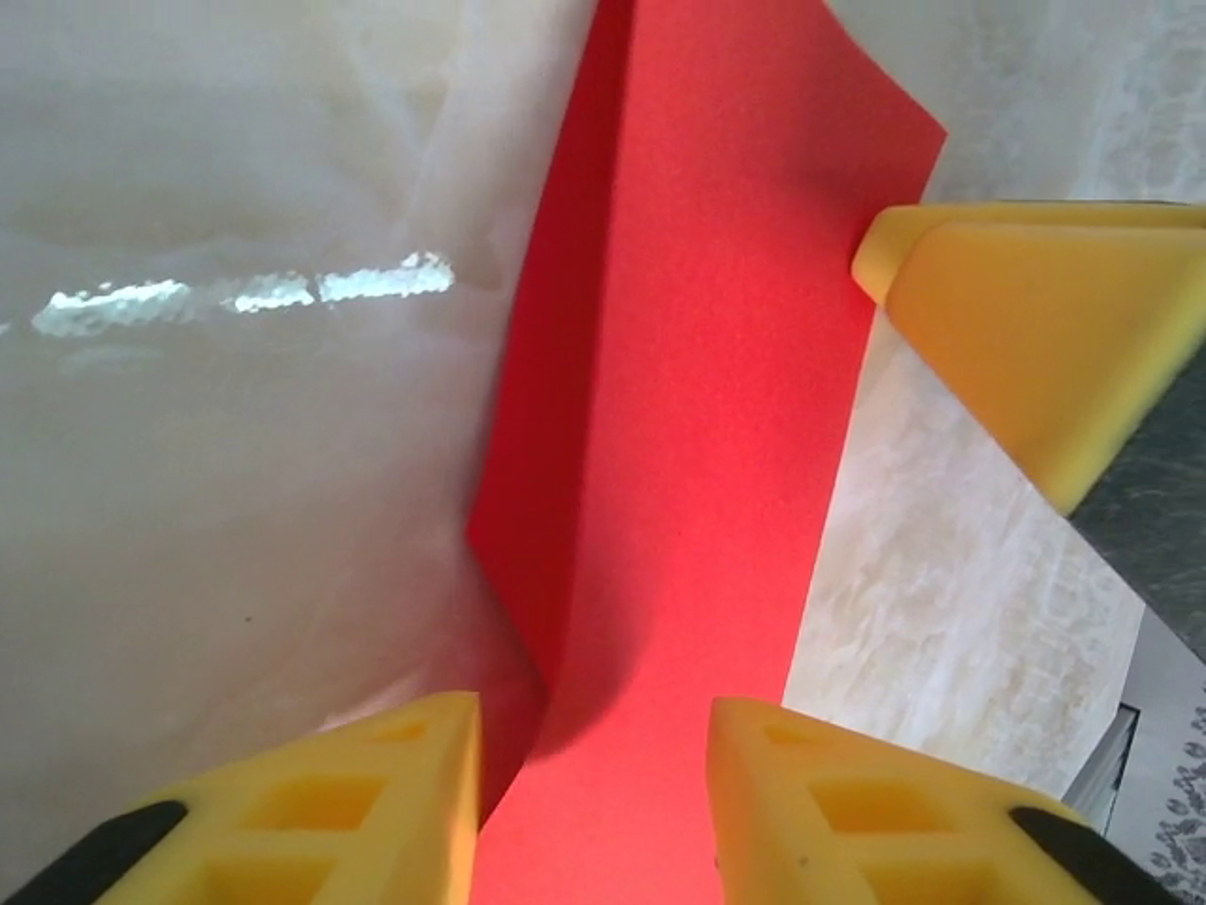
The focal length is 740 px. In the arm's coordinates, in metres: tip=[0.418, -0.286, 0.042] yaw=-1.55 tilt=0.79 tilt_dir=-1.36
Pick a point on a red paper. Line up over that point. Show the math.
Red paper: at (684, 353)
Going straight down, the gripper lands at: (479, 649)
Offset right in the image ~ 0.041 m
Offset up in the image ~ 0.040 m
Image right, in the arm's axes = (cos(yaw), sin(yaw)) = (cos(-1.55), sin(-1.55)) = (0.021, -1.000)
Image up, in the arm's axes = (-sin(yaw), cos(yaw)) = (1.000, 0.021)
Move = offset right * image right + offset up * image up = 0.041 * (0.021, -1.000) + 0.040 * (1.000, 0.021) = (0.041, -0.040) m
New position = tip + move = (0.418, -0.286) + (0.041, -0.040) = (0.459, -0.326) m
Distance to move = sqrt(0.041**2 + (-0.040)**2) = 0.057 m
Already lined up (within 0.02 m)? 0.057 >= 0.02, so no
